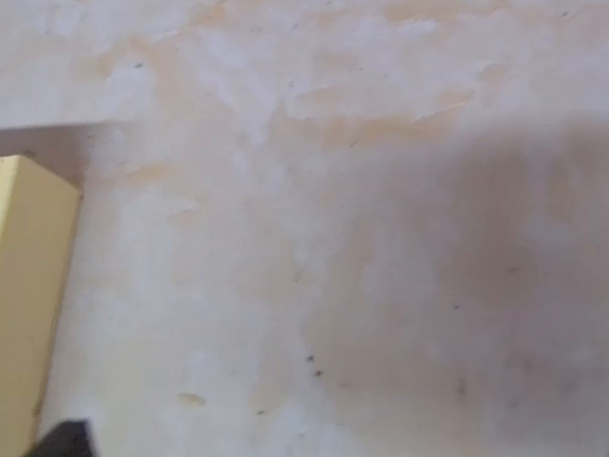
What's the spatial distance between the spot at 330,396 and the spot at 142,63, in meters? Roughly is fine.
Roughly 0.16 metres in a straight line.

Compute the depth of the spot at 157,219 in camera coordinates. [meters] Roughly is fine.
Estimated at 0.24 metres.

Depth check: which is nearer the camera, the spot at 598,345 or the spot at 208,170?
The closer one is the spot at 598,345.

Where along the depth axis is the spot at 142,63, counting from the camera, in meters? Roughly is fine.
I'd say 0.26 metres.

Where along the depth axis is the spot at 330,396, counting from the camera, in meters? Roughly is fine.
Close to 0.21 metres.

What's the depth of the spot at 243,10 in this frame, in meters? Roughly is fine.
That's 0.25 metres.

